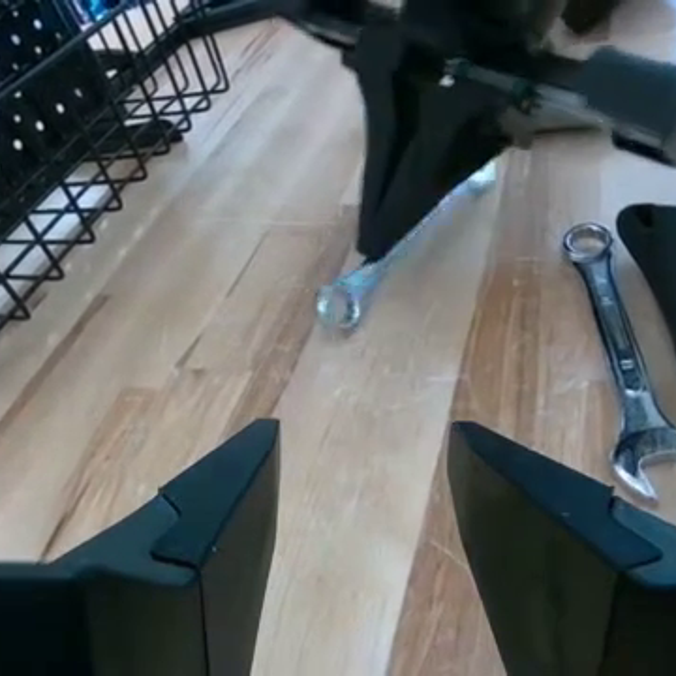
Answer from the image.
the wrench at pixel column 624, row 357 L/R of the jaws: right
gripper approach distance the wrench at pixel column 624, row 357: 93 mm
